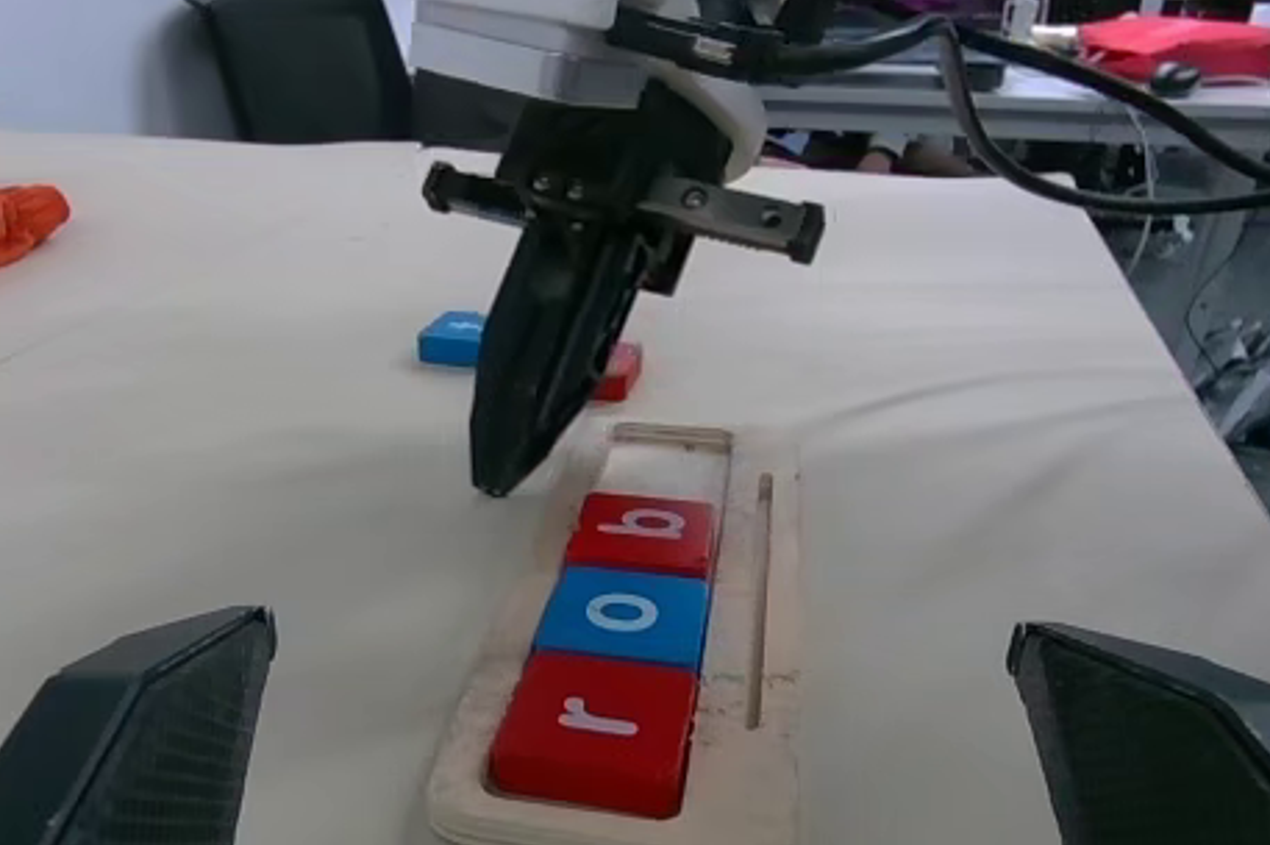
Input: Before I do anything, I need to know how wide the red block located at x=596, y=732 is. Report lengths in mm. Number only.
Output: 30
Input: How far does the red block located at x=596, y=732 lie from the point of view of this shot (mm)? Number only.
Output: 179
Input: Estimate the camera's range to the blue block located at x=607, y=612. Report lengths in mm. Number only.
Output: 211
Input: Taking depth into account, what's the distance between the blue block located at x=607, y=612 and the red block located at x=596, y=732 (mm)? Number only.
Output: 37
